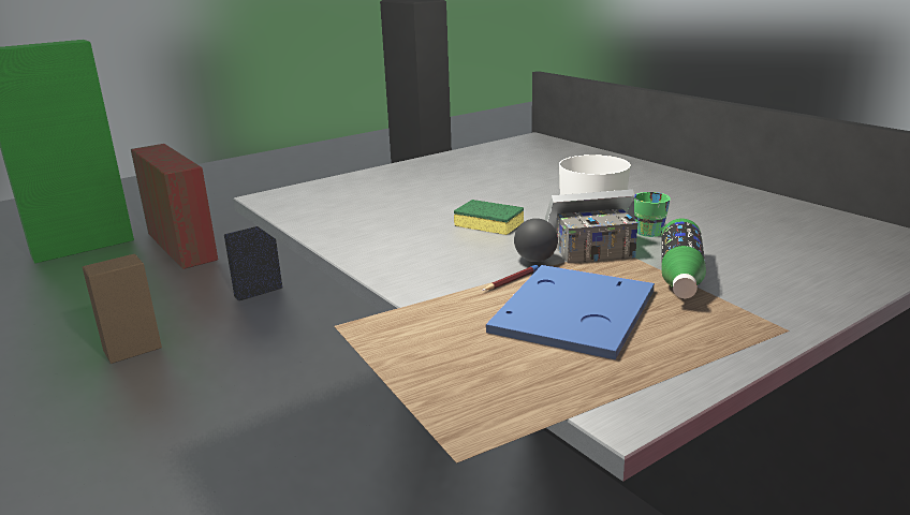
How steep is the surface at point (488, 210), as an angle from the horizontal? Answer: 1°
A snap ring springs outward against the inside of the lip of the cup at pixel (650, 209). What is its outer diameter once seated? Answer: 5.3 centimeters
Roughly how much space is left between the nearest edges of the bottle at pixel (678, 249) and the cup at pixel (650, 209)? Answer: 6.3 centimeters
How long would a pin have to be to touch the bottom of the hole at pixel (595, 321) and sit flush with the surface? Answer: 0.3 centimeters
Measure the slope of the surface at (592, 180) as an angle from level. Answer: 87°
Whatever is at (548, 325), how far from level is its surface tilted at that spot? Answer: 0°
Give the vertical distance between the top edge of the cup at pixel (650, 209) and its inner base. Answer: 5.9 centimeters
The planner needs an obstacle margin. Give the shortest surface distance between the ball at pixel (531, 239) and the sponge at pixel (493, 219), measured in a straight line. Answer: 8.3 centimeters
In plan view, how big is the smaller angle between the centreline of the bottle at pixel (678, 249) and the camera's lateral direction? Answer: 76°
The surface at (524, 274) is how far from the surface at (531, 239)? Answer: 5.4 centimeters
